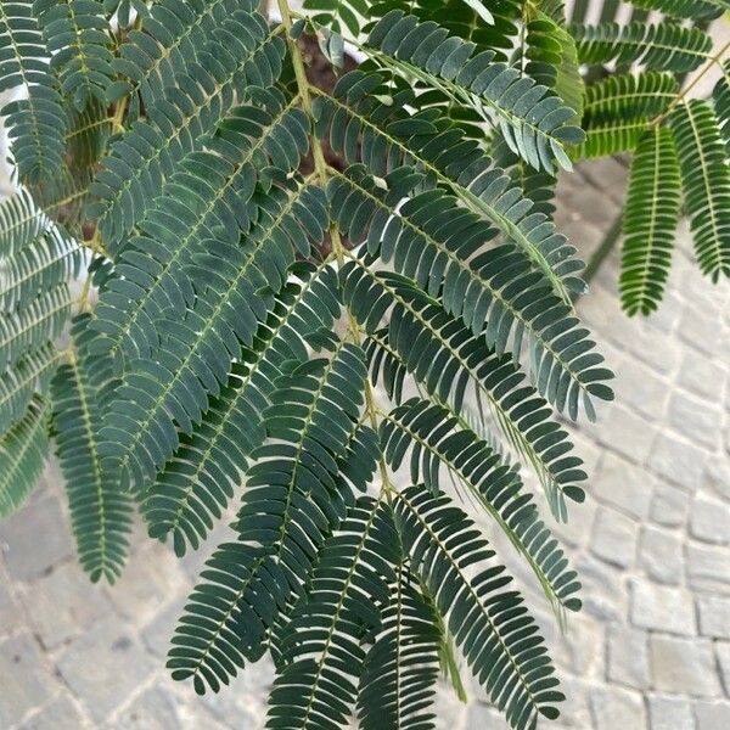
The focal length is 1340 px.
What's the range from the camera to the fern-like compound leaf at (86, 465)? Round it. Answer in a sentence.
The camera is 0.63 m from the fern-like compound leaf at (86, 465).
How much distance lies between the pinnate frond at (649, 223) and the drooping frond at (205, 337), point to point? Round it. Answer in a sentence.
They're about 0.29 m apart.
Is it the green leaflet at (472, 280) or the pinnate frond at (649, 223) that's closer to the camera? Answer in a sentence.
The green leaflet is nearer the lens.
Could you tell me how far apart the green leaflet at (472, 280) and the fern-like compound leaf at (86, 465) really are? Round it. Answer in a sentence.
That's roughly 0.25 m.
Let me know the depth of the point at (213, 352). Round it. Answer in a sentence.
That's 0.46 m.
